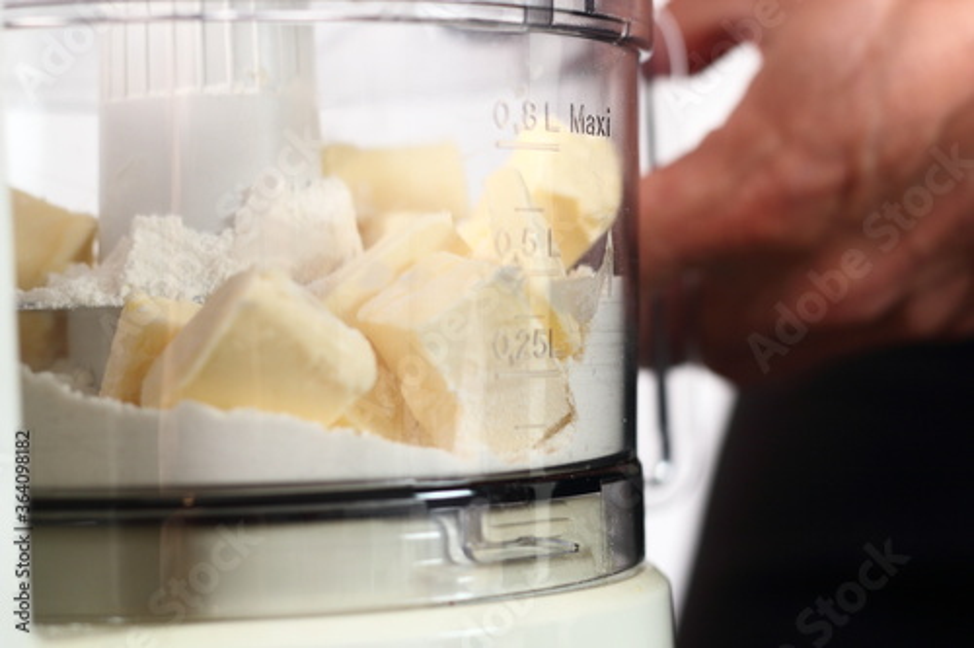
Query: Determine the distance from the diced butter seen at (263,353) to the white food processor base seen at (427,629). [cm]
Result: 6.8
